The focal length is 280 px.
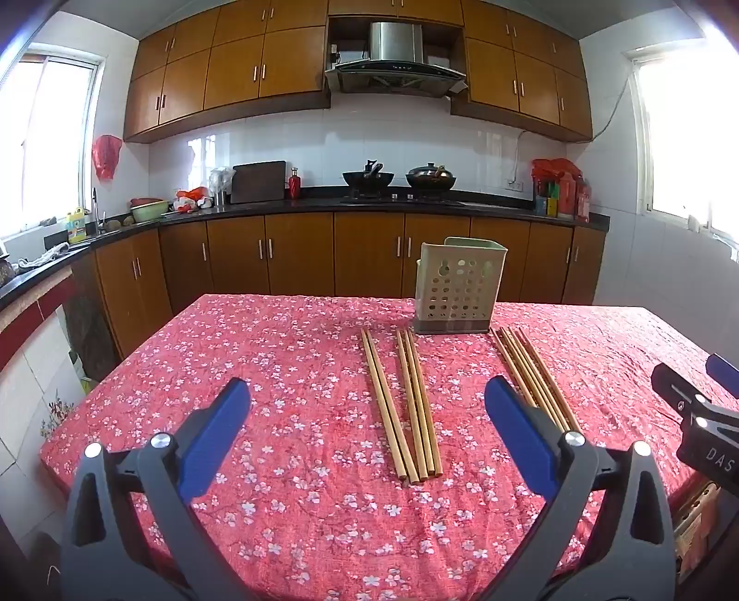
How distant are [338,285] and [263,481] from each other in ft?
4.655

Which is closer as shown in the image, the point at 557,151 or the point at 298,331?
the point at 298,331

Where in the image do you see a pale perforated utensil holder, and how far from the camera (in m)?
(457,292), 0.415 m

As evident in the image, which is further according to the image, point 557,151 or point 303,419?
point 557,151

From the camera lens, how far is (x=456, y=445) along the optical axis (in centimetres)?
23.5

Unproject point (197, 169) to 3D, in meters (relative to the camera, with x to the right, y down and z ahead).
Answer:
(-1.358, -1.052, 1.778)

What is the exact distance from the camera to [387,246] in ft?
4.968

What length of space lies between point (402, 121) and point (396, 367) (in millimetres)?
1962

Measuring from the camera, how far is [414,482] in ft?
0.642

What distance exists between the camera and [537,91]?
4.286ft

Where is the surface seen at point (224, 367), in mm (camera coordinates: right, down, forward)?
(-191, 87, 336)

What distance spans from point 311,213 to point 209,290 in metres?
0.798

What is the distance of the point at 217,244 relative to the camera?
57.44 inches

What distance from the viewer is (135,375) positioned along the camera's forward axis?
11.31 inches

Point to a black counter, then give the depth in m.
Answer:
(324, 206), 1.424 m

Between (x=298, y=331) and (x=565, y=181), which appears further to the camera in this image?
(x=565, y=181)

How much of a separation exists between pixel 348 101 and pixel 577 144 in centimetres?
189.5

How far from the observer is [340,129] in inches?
68.80

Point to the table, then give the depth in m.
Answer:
(287,352), 0.384 m

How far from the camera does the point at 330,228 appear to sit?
1.463 m
